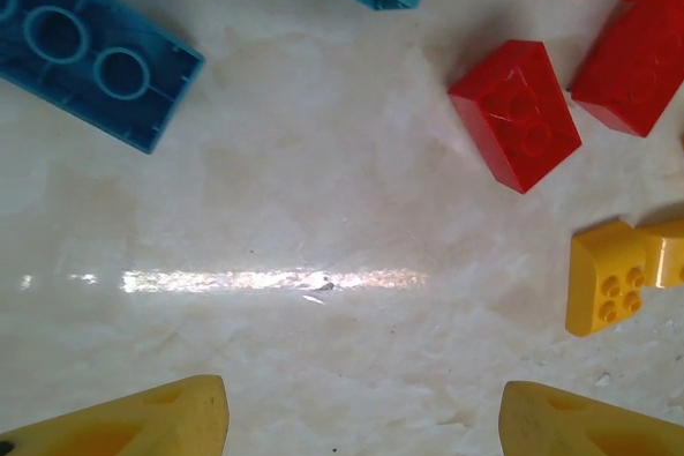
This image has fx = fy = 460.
Straight-line distance from the fingertips of the gripper to the blue brick at (77,49): greater than 30 centimetres? Answer yes or no.
No
Gripper stays still; the red lego at (509,101) moves. Left or right in the image to align?
Left
